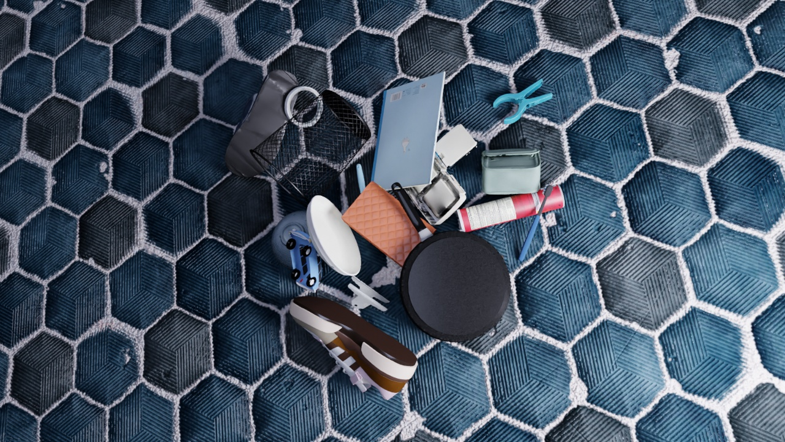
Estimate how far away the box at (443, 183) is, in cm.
118.3
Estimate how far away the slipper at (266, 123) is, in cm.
132.1
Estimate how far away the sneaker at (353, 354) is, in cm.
114.7
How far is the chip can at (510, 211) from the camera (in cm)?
117.6
